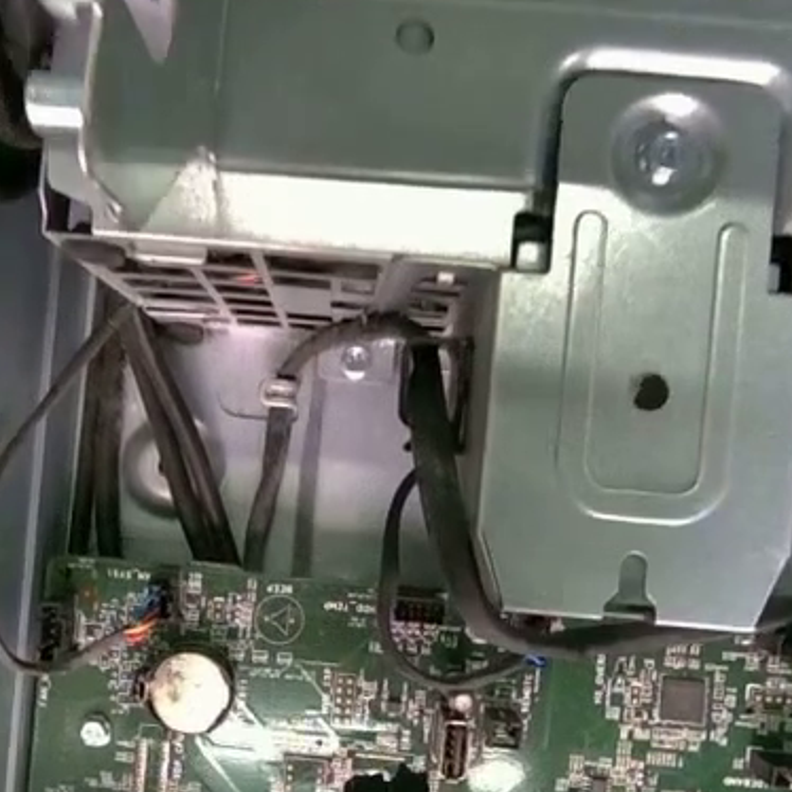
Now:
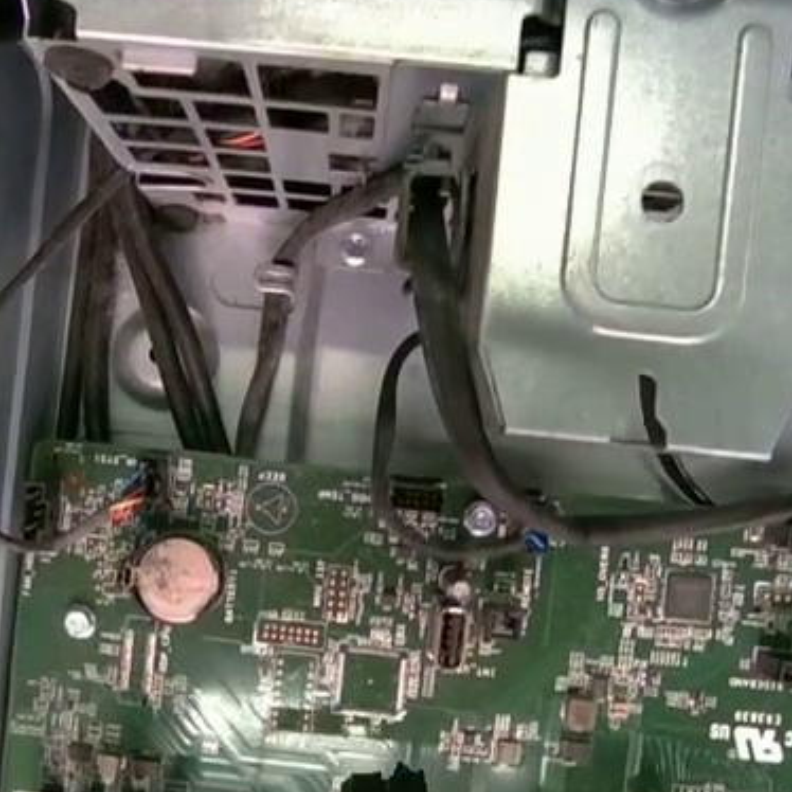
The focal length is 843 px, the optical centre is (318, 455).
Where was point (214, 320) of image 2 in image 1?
[220, 431]
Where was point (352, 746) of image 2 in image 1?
out of view
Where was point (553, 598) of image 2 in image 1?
[552, 702]
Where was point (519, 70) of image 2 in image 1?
[512, 265]
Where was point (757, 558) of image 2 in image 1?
[748, 661]
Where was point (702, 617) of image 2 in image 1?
[696, 719]
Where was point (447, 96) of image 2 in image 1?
[445, 279]
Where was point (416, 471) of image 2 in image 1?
[418, 580]
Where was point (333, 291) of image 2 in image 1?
[334, 401]
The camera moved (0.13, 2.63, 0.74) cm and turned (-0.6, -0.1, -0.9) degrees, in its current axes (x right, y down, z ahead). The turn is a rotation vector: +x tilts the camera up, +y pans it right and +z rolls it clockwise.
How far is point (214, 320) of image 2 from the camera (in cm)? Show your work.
Match in image 1: (220, 431)
Lens distortion: small
Without the rotation = (220, 431) rotated by (0.6, 0.1, 0.9) degrees = (222, 421)
Shift in y = 421 - 320 = 101 px
Pixels from centre = 421 - 455 = -34 px
Depth = (focal length · move down - pixels from centre · move ahead) / shift = (843 · 2.63 - (-34) · 0.74) / 101 = (2217.09 - (-25.16)) / 101 = 2242.25 / 101 = 22.2 cm
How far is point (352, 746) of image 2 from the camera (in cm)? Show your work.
Match in image 1: out of view, so can't triangulate
Depth by eye ≈ 20.4 cm
